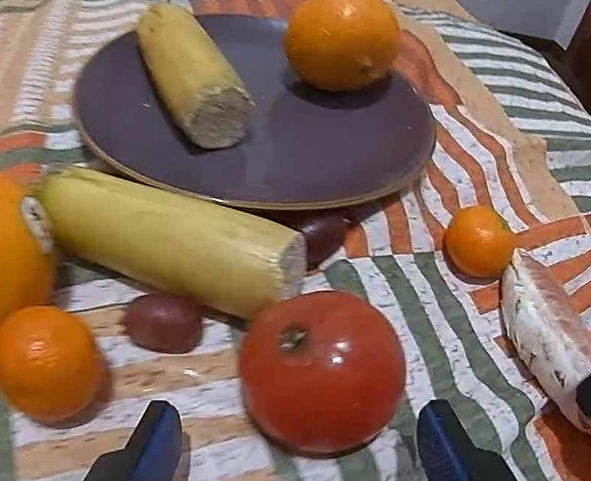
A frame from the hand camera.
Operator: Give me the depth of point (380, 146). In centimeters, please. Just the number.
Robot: 23.6
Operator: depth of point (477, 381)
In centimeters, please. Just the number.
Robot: 16.1
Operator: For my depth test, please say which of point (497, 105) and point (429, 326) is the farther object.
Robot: point (497, 105)
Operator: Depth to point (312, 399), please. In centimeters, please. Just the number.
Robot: 11.4
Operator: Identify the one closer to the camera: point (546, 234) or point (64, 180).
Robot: point (64, 180)
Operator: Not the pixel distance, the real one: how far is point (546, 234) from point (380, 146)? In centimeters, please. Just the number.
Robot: 10.5
